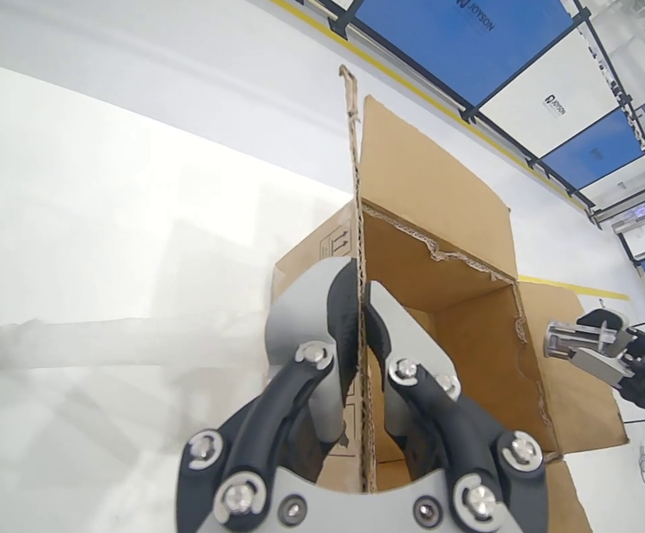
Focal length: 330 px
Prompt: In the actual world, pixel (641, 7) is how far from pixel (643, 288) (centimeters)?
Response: 421.1

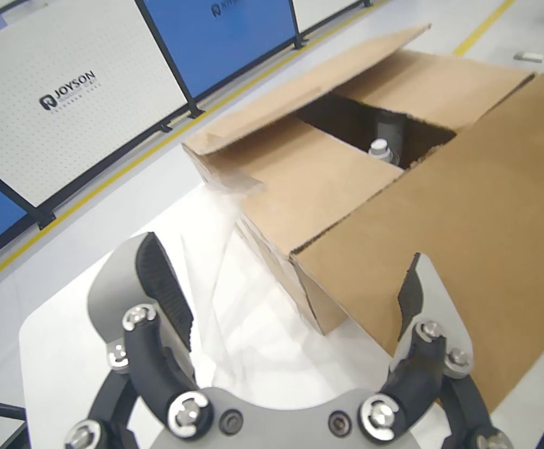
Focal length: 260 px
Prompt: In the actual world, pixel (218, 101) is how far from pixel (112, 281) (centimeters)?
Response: 266.3

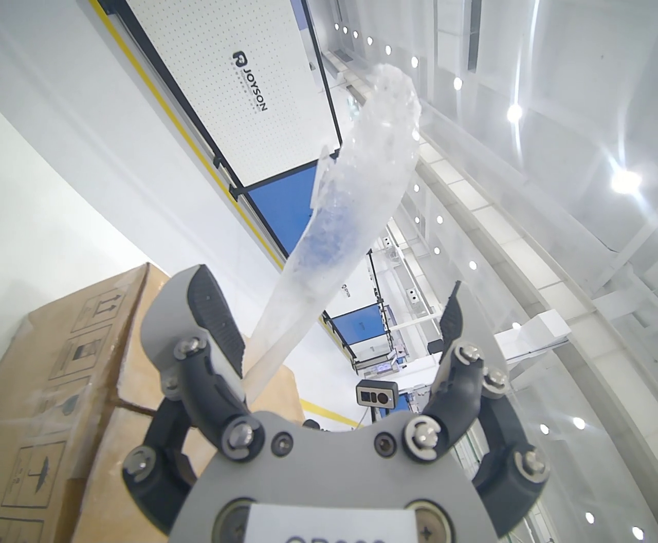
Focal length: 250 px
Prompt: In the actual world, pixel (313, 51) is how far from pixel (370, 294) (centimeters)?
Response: 307.0

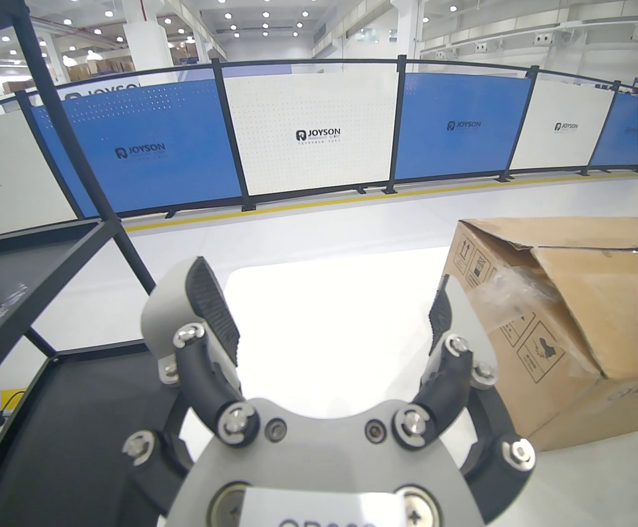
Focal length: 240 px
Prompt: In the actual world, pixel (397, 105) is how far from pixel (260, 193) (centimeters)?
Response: 147.4

